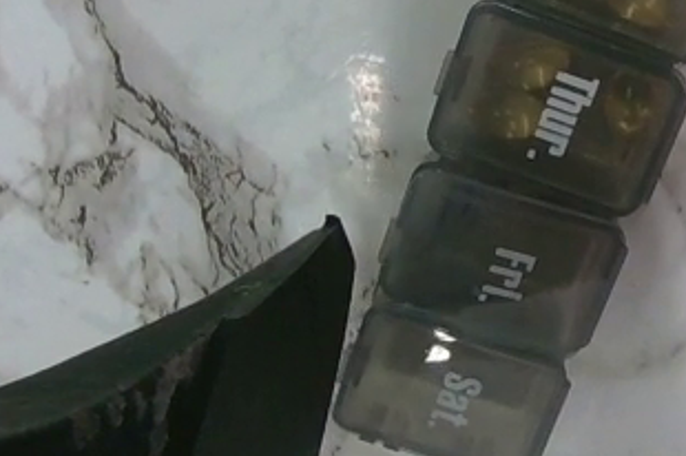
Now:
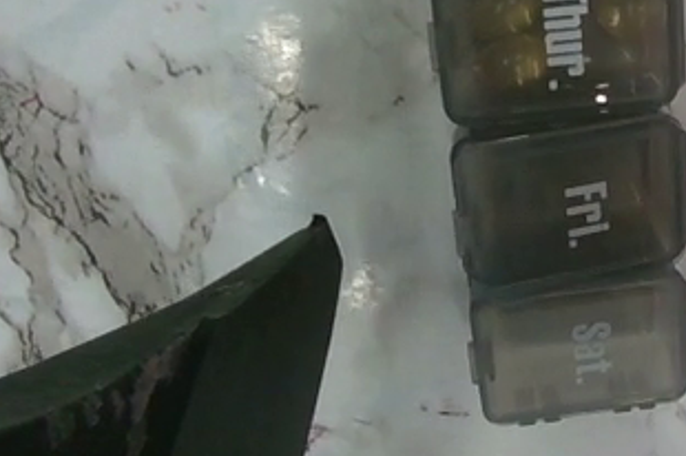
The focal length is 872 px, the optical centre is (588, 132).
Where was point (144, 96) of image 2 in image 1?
[335, 174]
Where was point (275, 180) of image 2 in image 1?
hidden
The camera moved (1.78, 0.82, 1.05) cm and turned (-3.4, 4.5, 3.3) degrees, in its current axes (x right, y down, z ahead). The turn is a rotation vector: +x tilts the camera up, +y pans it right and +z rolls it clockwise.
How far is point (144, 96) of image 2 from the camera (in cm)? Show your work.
In image 1: (335, 174)
Lens distortion: small
Corrected for the turn = (335, 174) rotated by (3.4, -4.5, -3.3) degrees = (261, 140)
Parallax in x = 261 − 144 = 117 px
Pixels from centre = 261 − 588 = -327 px
Depth = (focal length × move right − pixels from centre × move ahead) ÷ parallax = (872 × 1.78 − (-327) × 1.05) ÷ 117 = (1552.16 − (-343.35)) ÷ 117 = 1895.51 ÷ 117 = 16.2 cm
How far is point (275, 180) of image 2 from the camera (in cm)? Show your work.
In image 1: hidden, so can't triangulate
Depth by eye ≈ 16.4 cm
